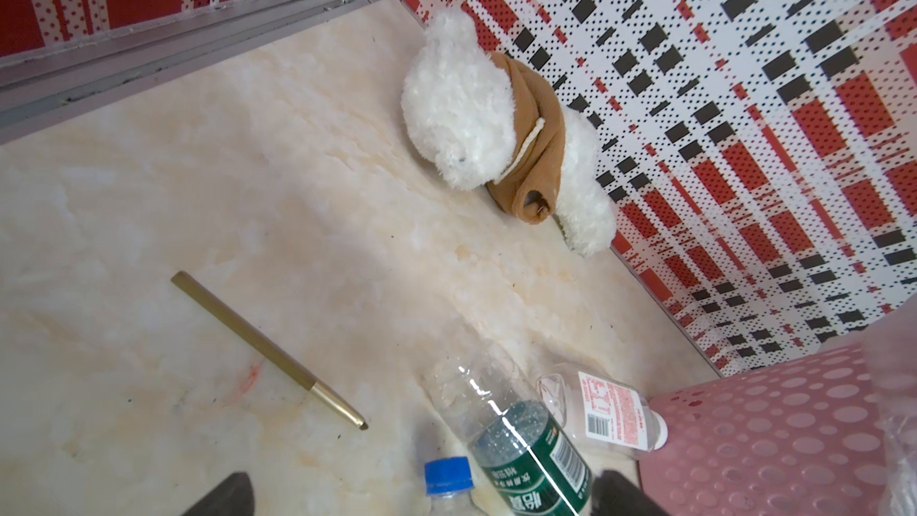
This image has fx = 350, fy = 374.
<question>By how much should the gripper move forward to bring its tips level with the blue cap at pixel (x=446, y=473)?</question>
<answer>8.7cm forward.</answer>
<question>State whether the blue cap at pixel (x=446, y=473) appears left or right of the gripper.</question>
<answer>Right, no doubt.</answer>
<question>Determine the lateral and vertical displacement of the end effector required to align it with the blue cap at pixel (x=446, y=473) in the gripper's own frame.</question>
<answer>Go 1.5cm right and 10.6cm down.</answer>
